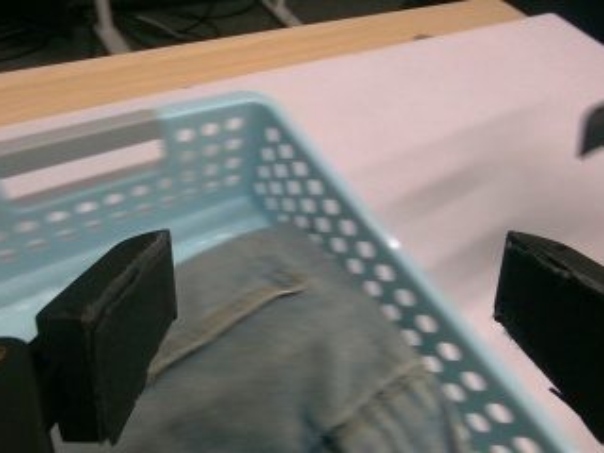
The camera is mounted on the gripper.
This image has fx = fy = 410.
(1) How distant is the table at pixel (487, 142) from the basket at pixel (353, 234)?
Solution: 260 mm
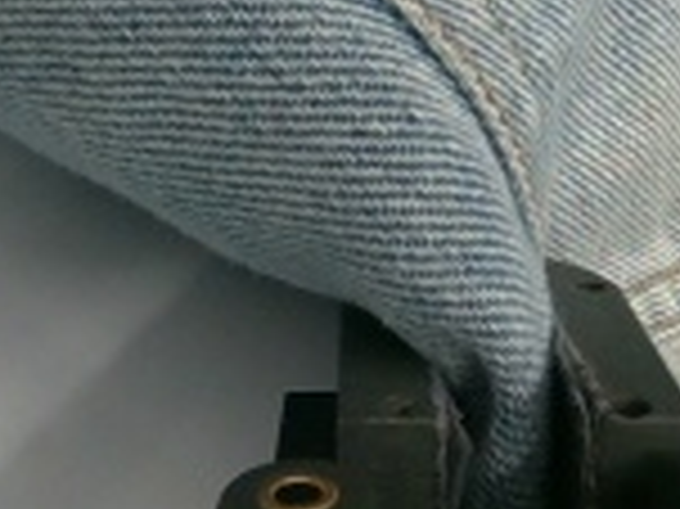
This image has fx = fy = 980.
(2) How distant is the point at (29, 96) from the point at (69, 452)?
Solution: 56 mm
